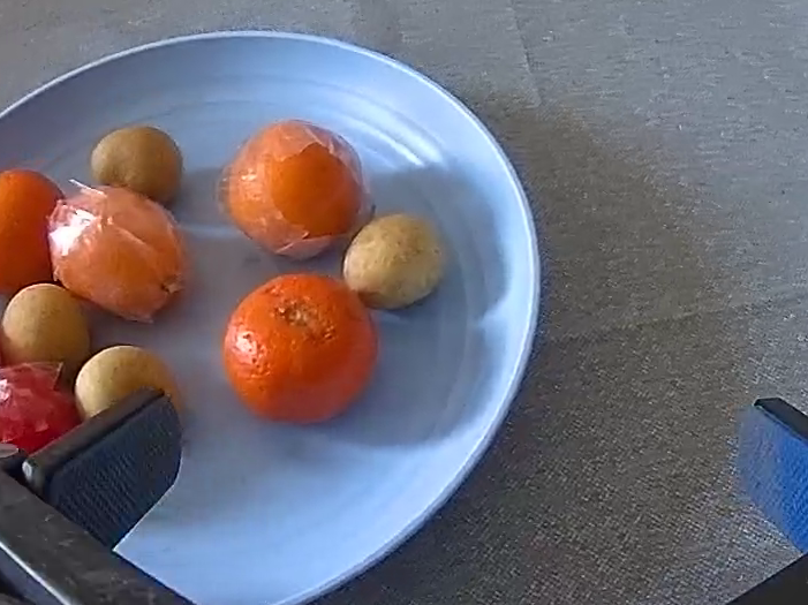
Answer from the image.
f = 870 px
1. If the photo were read like a map with north at the top, which of the orange fruit at pixel [299, 353] or the brown round fruit at pixel [138, 160] would be further south?
the orange fruit
2. To switch this shot from landscape to portrait, suppose you rotate it a quarter turn to the right, clockwise. Would the orange fruit at pixel [299, 353] then sit below or above the brown round fruit at pixel [138, 160]?
below
3. Which way, right or left, would the brown round fruit at pixel [138, 160] travel in the picture if someone kicked it straight away from the orange fruit at pixel [299, 353]?
left
4. For a loop over y counting up from 0 in top-left-origin pixel coordinates, which is reached first, the brown round fruit at pixel [138, 160] or the orange fruit at pixel [299, 353]?
the brown round fruit
